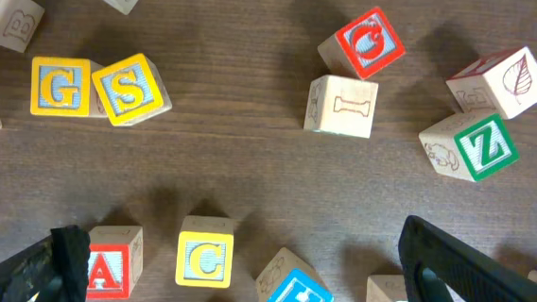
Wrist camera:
Q: If a robot sorting these two by position mixed up its rule and ordered them right-to-left instead of left-to-right, which comes first, the cube at (x=492, y=88) or the yellow block at (x=126, y=84)?
(A) the cube
(B) the yellow block
A: (A) the cube
Q: Trimming a strip off just one side edge, which side, right or left, would you crop to cut out the cube at (x=492, y=88) but keep the yellow block at (x=126, y=84)?
(A) right
(B) left
A: (A) right
